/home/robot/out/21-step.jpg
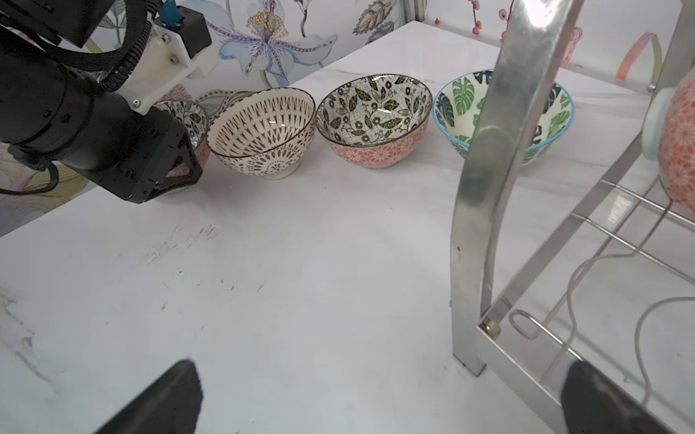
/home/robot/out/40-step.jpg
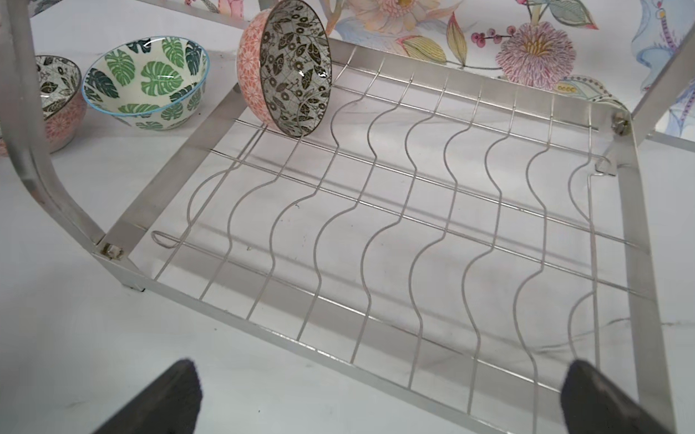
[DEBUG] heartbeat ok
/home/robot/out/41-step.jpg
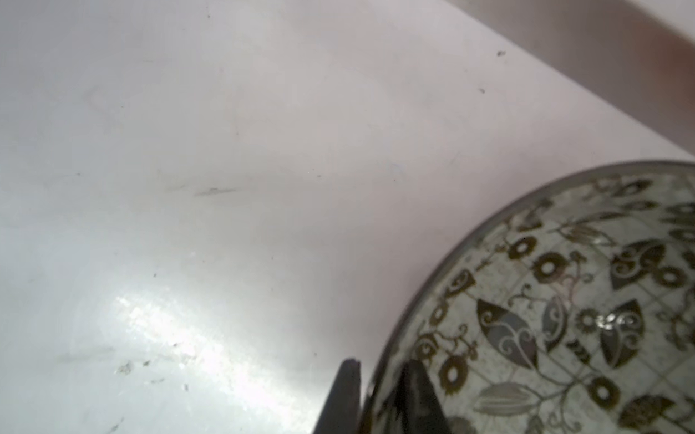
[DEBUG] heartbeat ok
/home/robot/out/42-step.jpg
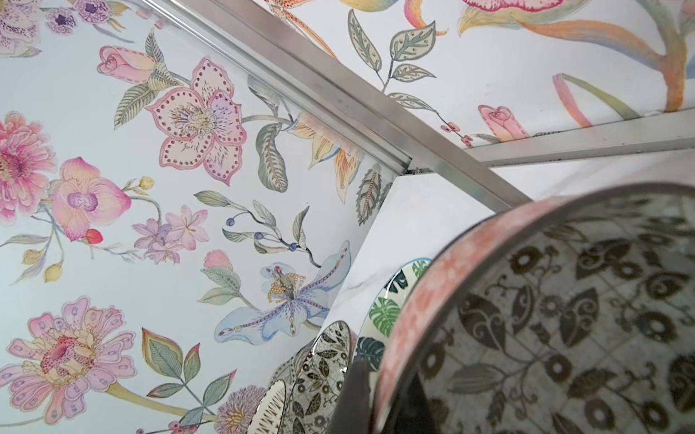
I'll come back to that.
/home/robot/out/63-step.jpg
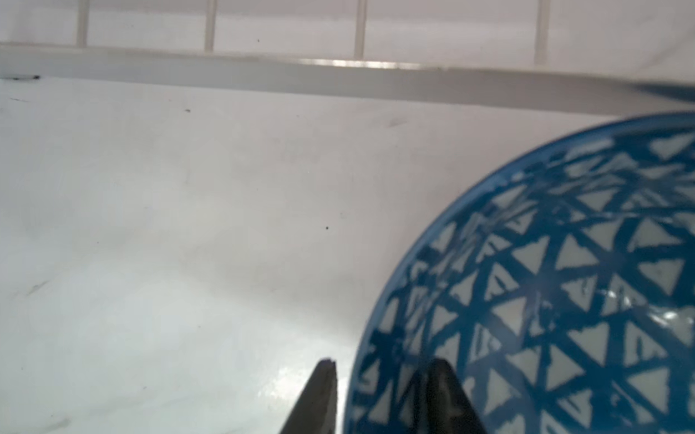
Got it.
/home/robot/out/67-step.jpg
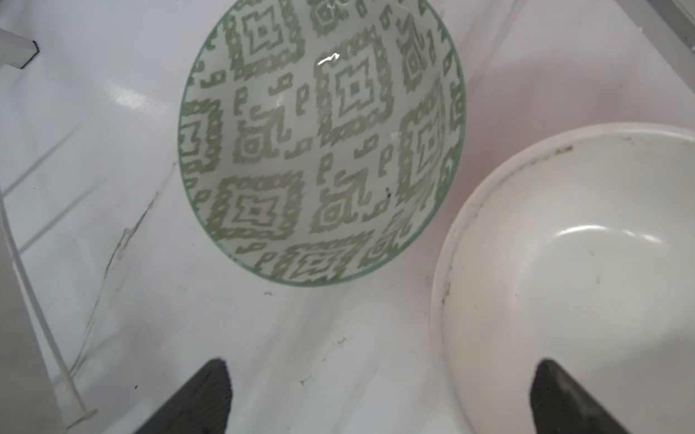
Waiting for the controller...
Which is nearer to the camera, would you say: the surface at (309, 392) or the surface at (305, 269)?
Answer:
Between the surface at (309, 392) and the surface at (305, 269), the one that comes first in depth is the surface at (305, 269).
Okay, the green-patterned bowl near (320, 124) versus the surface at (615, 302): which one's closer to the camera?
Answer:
Looking at the green-patterned bowl near (320, 124) and the surface at (615, 302), the camera sits closer to the surface at (615, 302).
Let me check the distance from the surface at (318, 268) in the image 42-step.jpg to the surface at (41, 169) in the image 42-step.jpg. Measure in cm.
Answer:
The surface at (41, 169) in the image 42-step.jpg lies at a distance from the surface at (318, 268) in the image 42-step.jpg of about 40.3 centimetres.
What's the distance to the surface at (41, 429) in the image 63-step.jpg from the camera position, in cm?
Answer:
The depth of the surface at (41, 429) in the image 63-step.jpg is 17.5 centimetres.
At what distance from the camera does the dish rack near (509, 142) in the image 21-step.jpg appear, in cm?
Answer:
Seen from the camera, the dish rack near (509, 142) in the image 21-step.jpg lies at a depth of 13.4 centimetres.
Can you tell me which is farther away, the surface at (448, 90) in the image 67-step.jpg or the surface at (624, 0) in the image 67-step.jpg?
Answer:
Out of the surface at (448, 90) in the image 67-step.jpg and the surface at (624, 0) in the image 67-step.jpg, the one further from the camera is the surface at (624, 0) in the image 67-step.jpg.
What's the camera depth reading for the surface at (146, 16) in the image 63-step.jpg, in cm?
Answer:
In camera coordinates, the surface at (146, 16) in the image 63-step.jpg has a depth of 13.9 centimetres.
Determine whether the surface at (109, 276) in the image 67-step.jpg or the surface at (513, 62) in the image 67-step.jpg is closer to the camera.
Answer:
Between the surface at (109, 276) in the image 67-step.jpg and the surface at (513, 62) in the image 67-step.jpg, the one more in the foreground is the surface at (513, 62) in the image 67-step.jpg.
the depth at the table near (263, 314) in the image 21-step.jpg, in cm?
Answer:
The table near (263, 314) in the image 21-step.jpg is at a depth of 30.6 centimetres.
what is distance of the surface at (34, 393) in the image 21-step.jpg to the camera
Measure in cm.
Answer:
The surface at (34, 393) in the image 21-step.jpg is at a depth of 30.7 centimetres.
